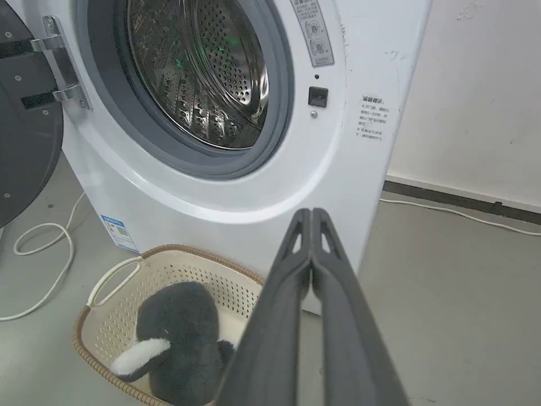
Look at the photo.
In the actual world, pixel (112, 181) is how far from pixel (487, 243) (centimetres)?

96.1 cm

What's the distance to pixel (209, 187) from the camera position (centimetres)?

49.9 cm

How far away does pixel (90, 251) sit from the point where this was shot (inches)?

31.1 in

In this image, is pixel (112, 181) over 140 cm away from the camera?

No

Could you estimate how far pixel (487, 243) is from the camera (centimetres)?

72.1 cm

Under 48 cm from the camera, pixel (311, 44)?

Yes

